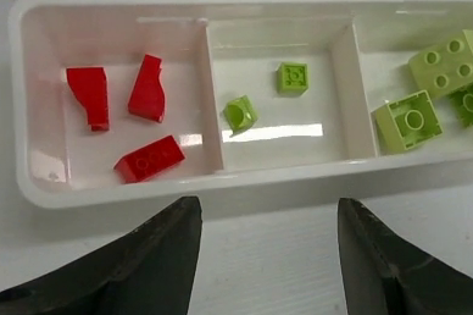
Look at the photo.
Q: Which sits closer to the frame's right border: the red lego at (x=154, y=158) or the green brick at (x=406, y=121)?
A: the green brick
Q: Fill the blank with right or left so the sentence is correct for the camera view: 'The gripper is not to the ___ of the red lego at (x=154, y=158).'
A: left
